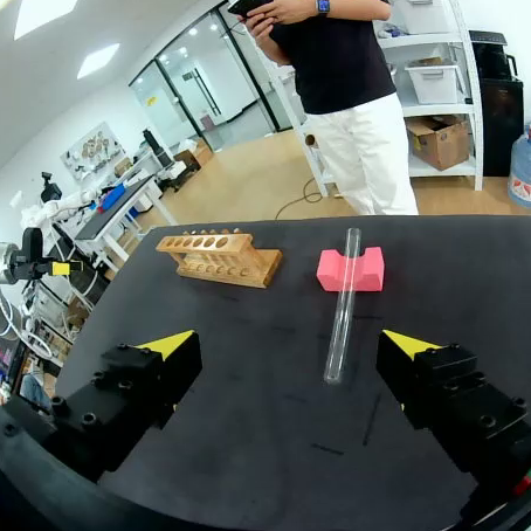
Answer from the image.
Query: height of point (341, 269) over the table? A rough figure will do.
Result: 28 mm
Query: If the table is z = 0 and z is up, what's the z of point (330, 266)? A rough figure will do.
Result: 37 mm
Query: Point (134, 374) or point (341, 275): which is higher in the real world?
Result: Point (134, 374)
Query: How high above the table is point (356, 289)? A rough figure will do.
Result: 0 mm
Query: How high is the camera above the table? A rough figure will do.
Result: 272 mm
